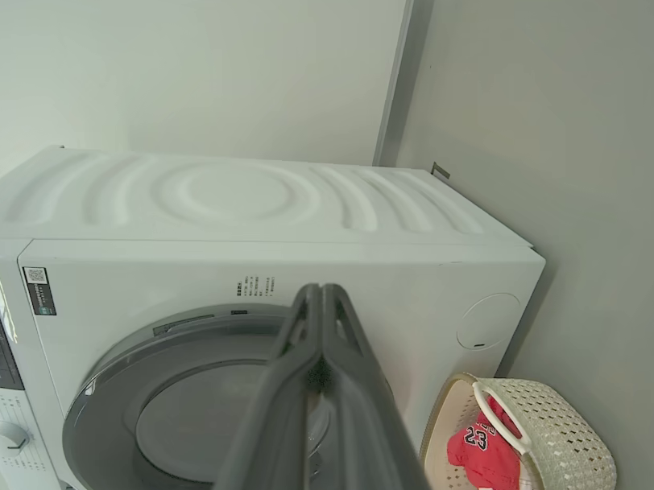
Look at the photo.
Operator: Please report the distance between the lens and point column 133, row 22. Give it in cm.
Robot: 84.6
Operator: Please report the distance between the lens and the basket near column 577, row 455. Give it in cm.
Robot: 48.0
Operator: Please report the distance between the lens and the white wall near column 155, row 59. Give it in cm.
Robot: 88.7
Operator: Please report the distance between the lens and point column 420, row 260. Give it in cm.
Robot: 53.6
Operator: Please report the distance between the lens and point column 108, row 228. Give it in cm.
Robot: 46.3
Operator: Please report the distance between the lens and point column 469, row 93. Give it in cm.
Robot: 89.9
